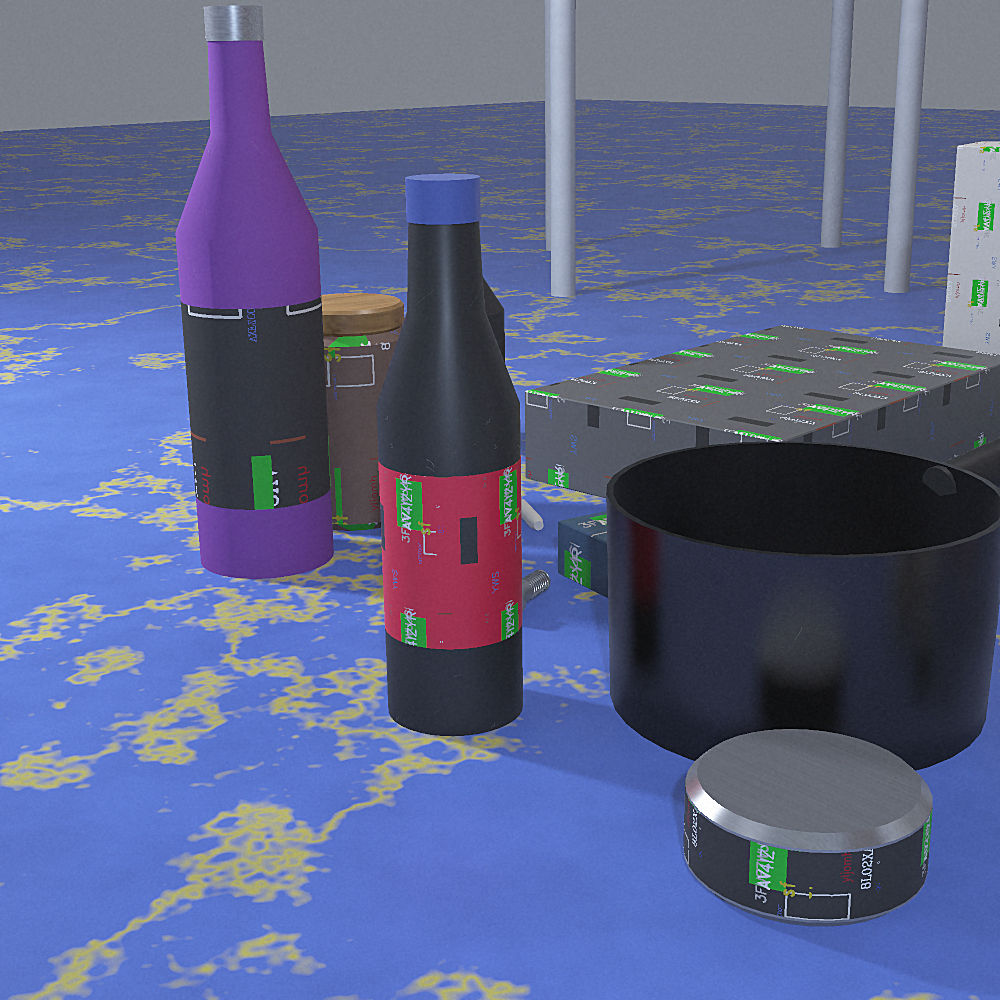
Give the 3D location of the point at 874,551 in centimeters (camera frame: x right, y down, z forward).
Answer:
(18.0, 2.5, 72.3)

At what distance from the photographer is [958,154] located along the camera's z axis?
1082mm

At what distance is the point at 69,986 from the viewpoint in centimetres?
47.4

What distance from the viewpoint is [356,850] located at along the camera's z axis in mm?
551

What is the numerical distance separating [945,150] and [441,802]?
344.2 centimetres

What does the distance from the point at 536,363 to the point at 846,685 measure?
0.811 m

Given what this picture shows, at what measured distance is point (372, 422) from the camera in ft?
2.908

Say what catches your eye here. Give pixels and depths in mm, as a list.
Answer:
- plug (531, 516): 904 mm
- pot (805, 615): 576 mm

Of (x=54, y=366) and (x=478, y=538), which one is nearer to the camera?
(x=478, y=538)

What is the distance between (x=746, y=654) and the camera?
1.929 ft

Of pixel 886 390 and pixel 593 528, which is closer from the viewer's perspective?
pixel 593 528

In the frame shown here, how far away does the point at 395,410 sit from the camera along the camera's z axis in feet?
1.995

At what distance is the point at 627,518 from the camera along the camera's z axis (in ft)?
2.026

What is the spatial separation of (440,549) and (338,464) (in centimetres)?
28.7

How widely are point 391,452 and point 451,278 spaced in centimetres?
7.5

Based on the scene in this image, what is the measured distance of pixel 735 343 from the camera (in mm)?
1133

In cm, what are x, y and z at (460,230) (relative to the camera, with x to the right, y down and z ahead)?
(-1.6, -10.7, 59.4)

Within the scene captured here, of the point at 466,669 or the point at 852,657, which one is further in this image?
the point at 466,669
